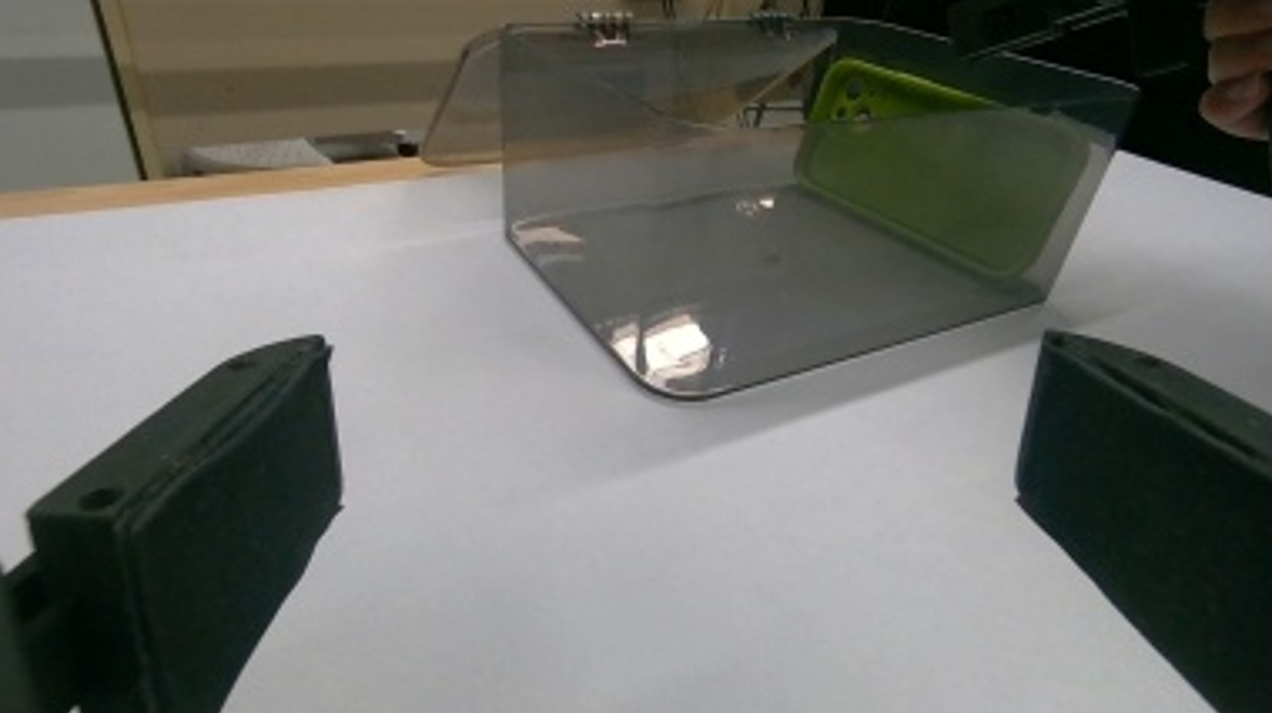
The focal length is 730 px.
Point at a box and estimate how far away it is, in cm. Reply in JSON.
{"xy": [798, 189], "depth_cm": 22.5}
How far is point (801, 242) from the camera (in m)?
0.239
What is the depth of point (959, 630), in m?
0.182
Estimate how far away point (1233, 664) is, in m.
0.064
